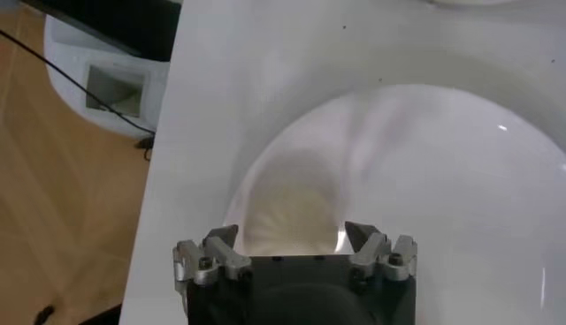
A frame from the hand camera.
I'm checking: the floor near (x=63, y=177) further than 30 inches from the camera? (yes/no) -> yes
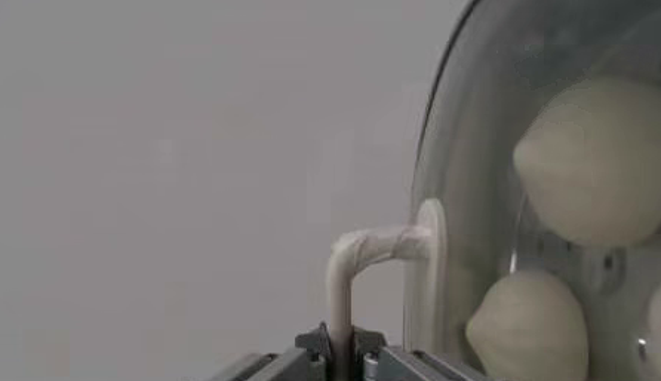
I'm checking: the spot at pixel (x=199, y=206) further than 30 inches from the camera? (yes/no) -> no
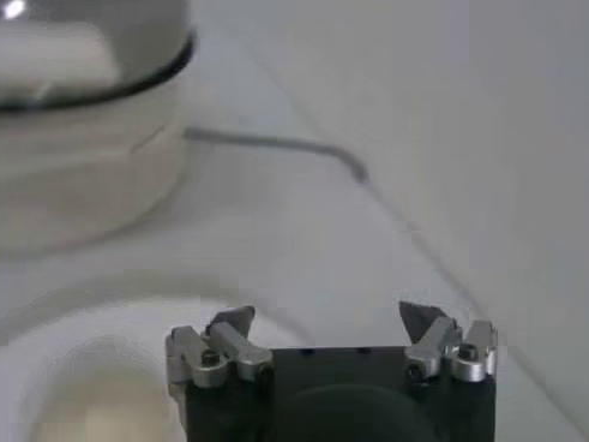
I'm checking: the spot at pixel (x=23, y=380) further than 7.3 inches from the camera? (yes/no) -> yes
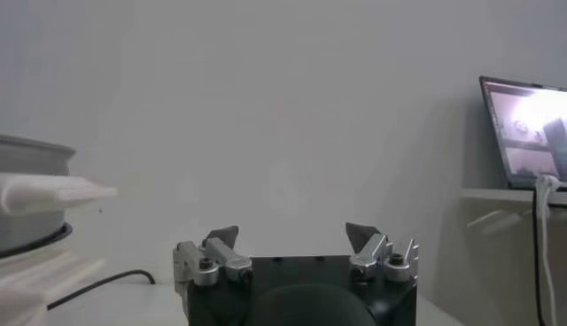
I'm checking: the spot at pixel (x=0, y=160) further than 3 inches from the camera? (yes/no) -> yes
